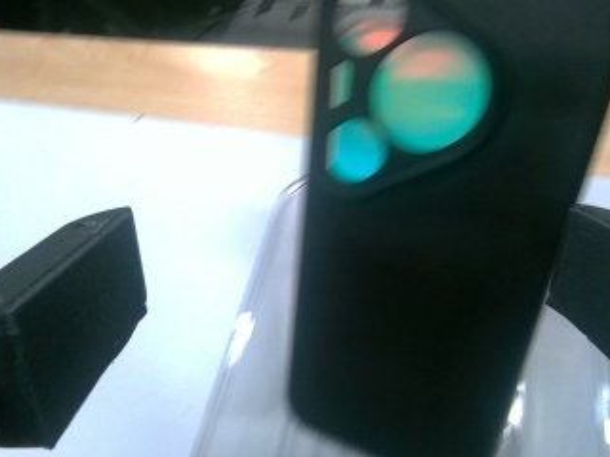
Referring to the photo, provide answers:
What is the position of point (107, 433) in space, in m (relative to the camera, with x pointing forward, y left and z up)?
(0.191, 0.090, -0.093)

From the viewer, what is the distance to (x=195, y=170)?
0.260 meters

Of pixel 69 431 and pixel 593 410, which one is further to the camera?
pixel 69 431

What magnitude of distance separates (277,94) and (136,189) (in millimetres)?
123

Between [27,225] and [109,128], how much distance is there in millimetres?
84

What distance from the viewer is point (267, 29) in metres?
1.495

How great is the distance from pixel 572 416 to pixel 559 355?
0.023 m

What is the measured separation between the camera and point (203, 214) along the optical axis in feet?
0.793

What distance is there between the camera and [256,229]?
0.229 m

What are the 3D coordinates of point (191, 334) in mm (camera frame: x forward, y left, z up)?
(206, 56, -52)

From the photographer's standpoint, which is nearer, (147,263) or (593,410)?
(593,410)

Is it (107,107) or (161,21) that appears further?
(161,21)

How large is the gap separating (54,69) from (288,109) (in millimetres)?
243

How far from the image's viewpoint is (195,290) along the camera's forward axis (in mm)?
218

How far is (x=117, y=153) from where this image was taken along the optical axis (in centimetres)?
28.1

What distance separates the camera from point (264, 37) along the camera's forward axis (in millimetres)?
1477

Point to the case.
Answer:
(429, 267)

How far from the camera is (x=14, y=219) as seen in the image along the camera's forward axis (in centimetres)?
27.0
